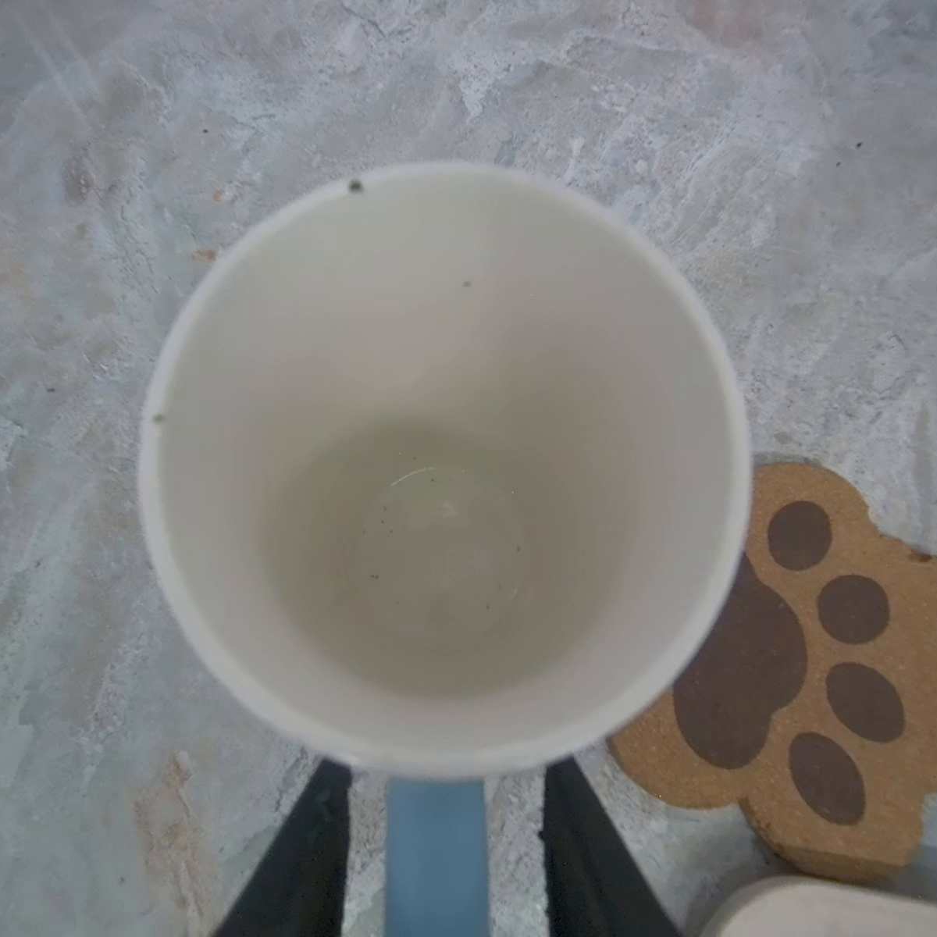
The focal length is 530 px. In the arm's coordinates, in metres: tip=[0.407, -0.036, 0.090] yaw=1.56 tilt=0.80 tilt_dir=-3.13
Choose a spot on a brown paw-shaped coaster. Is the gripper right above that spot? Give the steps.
Brown paw-shaped coaster: pixel (826, 714)
Where the gripper would land: (433, 785)
Offset right in the picture ≈ 0.120 m
Offset up in the picture ≈ 0.006 m
Picture right, in the arm's axes = (cos(yaw), sin(yaw)) = (cos(1.56), sin(1.56)) = (0.011, 1.000)
Picture up, in the arm's axes = (-sin(yaw), cos(yaw)) = (-1.000, 0.011)
Move = offset right × picture right + offset up × picture up = 0.120 × (0.011, 1.000) + 0.006 × (-1.000, 0.011) = (-0.005, 0.120) m
Target = tip + move = (0.407, -0.036) + (-0.005, 0.120) = (0.402, 0.084) m
Length of the move = √((-0.005)² + 0.120²) = 0.120 m
Lined up (within 0.02 m)? 0.120 ≥ 0.02, so no
